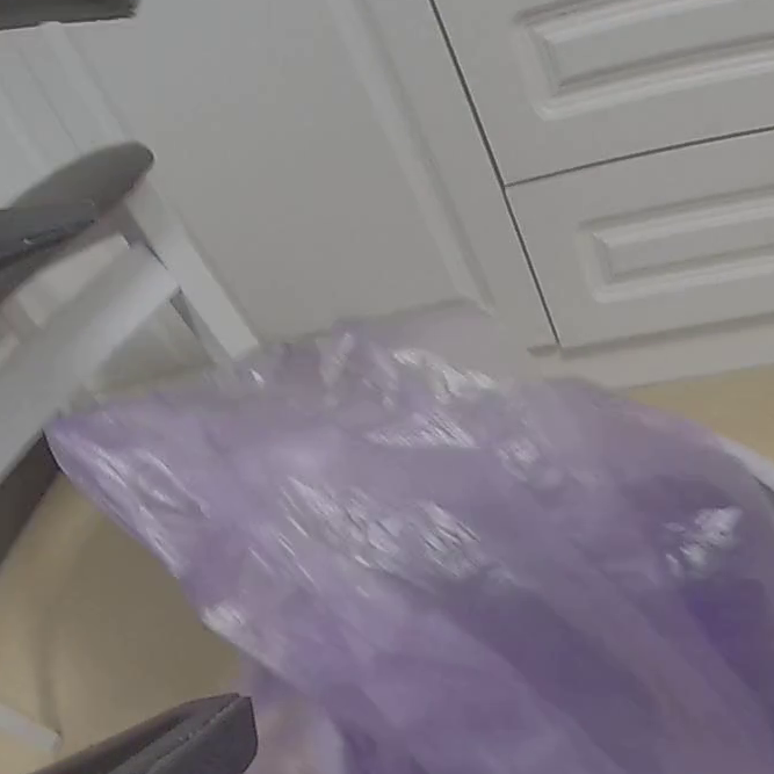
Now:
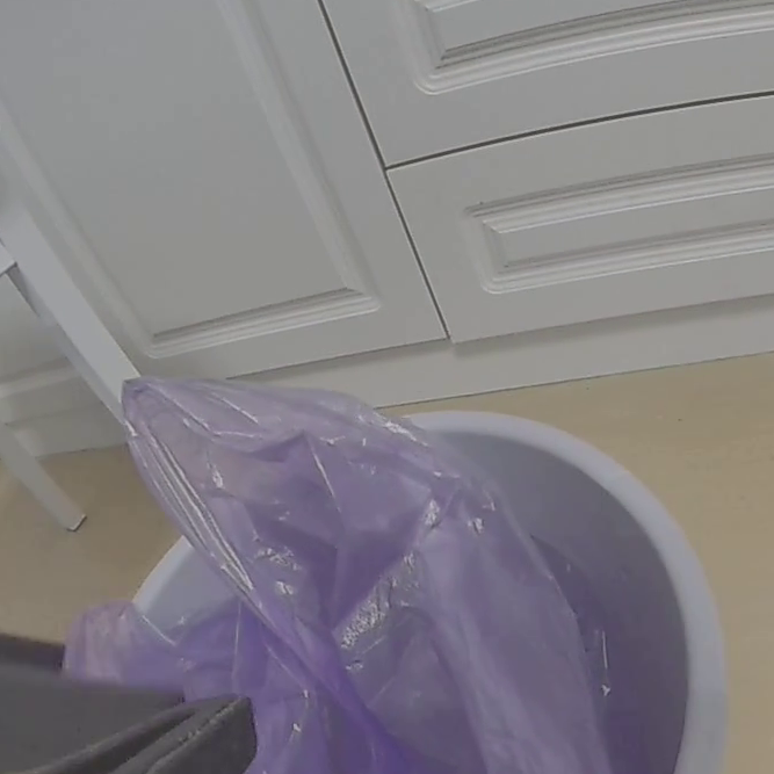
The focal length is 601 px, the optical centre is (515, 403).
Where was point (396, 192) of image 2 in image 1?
[513, 209]
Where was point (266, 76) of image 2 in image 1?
[390, 102]
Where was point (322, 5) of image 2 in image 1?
[444, 36]
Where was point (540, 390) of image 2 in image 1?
[640, 390]
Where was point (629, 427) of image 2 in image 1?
[728, 424]
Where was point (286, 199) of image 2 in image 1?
[406, 216]
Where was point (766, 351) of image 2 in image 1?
out of view
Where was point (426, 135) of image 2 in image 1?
[543, 156]
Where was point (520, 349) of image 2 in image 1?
[623, 352]
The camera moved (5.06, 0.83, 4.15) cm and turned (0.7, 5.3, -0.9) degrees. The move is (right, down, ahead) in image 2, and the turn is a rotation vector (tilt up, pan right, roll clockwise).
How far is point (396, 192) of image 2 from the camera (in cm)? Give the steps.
In image 1: (513, 209)
Lens distortion: too large to triangulate
Depth by eye ≈ 47.5 cm
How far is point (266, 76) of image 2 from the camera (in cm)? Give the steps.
In image 1: (390, 102)
Lens distortion: too large to triangulate
Depth by eye ≈ 41.0 cm
